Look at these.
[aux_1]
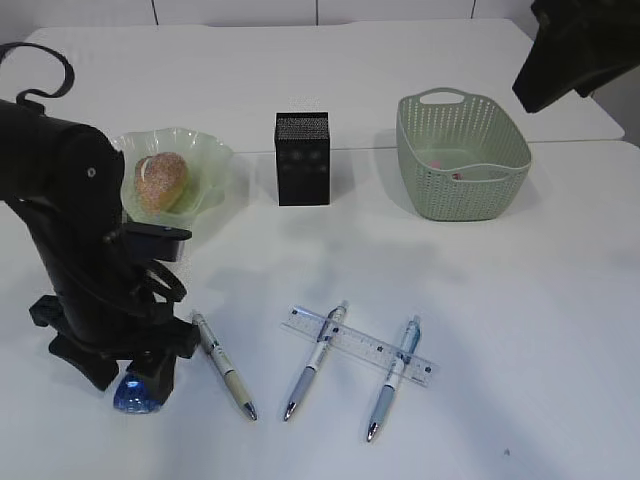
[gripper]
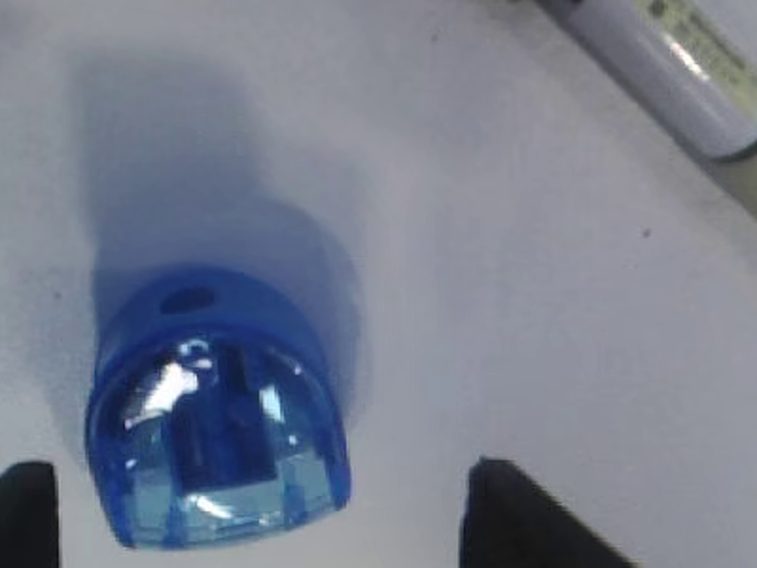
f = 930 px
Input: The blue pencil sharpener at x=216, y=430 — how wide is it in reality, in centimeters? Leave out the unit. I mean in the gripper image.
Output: 3
